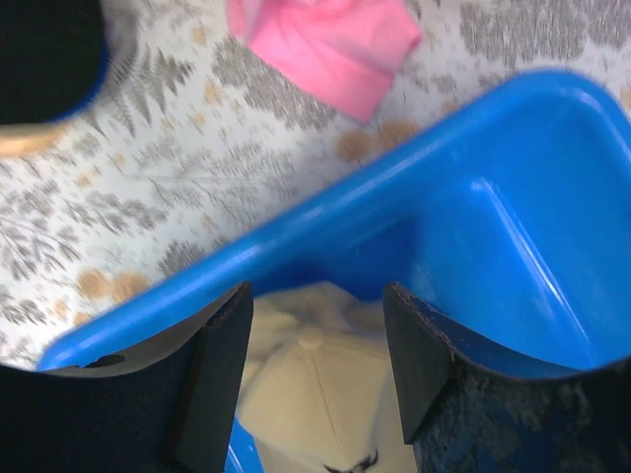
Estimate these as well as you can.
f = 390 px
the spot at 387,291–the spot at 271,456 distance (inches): 10.0
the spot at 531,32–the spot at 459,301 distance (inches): 9.5
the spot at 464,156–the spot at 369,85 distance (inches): 4.9
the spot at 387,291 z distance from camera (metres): 0.140
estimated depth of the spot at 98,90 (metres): 0.360
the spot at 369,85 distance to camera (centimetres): 33.9
